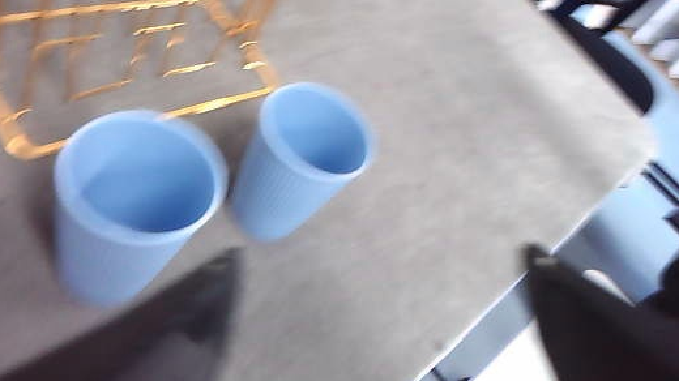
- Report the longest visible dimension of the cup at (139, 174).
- Looks like 11.3 cm.
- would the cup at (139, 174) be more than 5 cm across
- yep
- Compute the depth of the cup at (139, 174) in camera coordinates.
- 37.1 cm from the camera.
